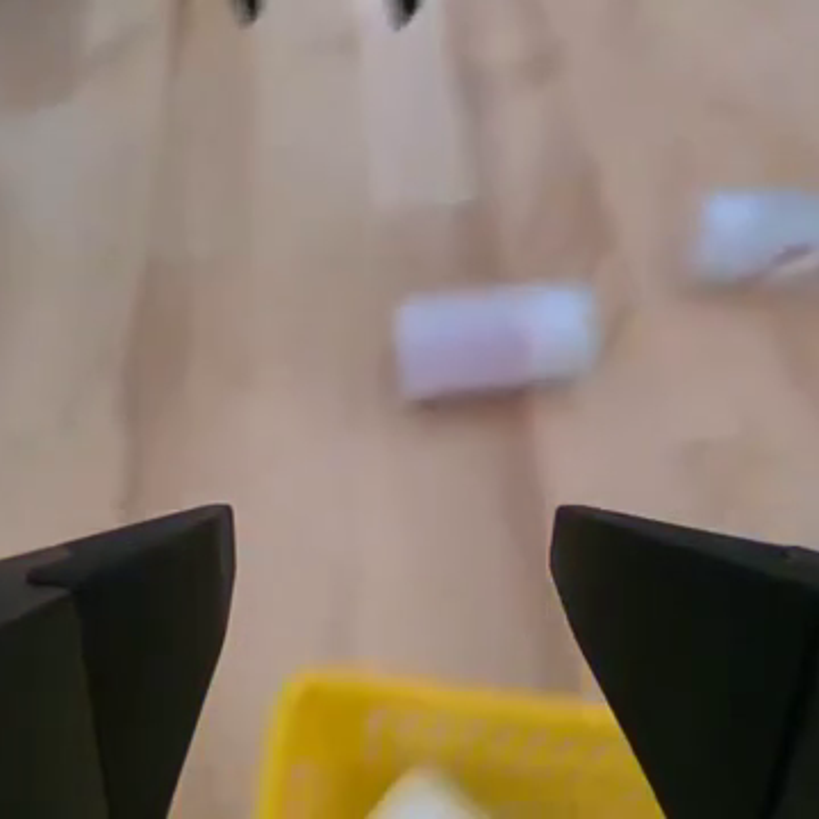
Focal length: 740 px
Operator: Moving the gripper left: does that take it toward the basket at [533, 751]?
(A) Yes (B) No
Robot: B
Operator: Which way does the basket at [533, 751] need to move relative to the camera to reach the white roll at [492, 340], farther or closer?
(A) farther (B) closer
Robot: A
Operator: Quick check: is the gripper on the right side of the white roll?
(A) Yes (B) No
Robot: B
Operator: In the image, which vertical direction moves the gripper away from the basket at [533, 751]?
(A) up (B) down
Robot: A
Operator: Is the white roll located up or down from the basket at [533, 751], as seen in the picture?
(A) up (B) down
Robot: A
